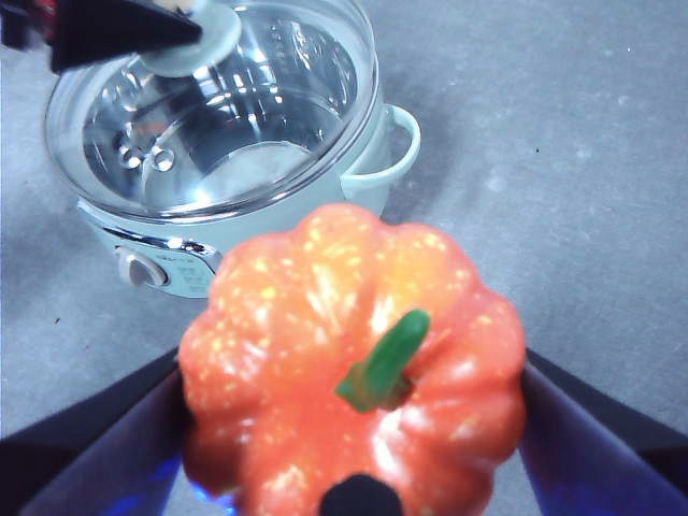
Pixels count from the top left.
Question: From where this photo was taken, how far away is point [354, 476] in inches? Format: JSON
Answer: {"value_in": 2.8}

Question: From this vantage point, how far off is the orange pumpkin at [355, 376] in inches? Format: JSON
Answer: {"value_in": 3.3}

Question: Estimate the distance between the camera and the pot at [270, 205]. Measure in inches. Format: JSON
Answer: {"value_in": 11.8}

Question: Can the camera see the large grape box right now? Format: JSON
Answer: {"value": false}

